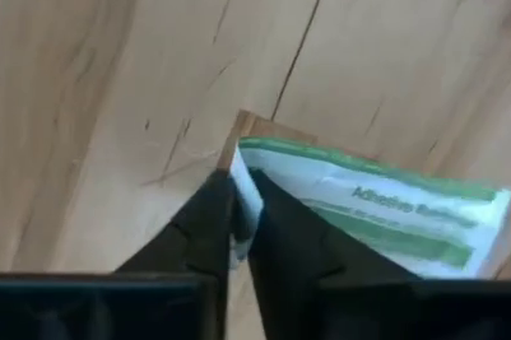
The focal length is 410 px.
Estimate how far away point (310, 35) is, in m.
0.07
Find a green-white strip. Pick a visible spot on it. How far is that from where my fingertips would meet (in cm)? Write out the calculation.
Where the fingertips would meet: pixel (237, 197), depth ≈ 11.0 cm
Green-white strip: pixel (455, 187), depth ≈ 8.8 cm
Forward = object depth - fingertip depth = 8.8 - 11.0 = -2.2 cm
Right of the fingertips ≈ 4.5 cm
Down from the fingertips ≈ -0.6 cm
Distance = √(forward² + right² + down²) = √((-2.2)² + 4.5² + (-0.6)²) = 5.0 cm
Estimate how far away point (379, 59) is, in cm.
7.6
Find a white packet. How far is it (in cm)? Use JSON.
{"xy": [427, 219], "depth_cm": 9.3}
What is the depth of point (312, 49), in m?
0.08
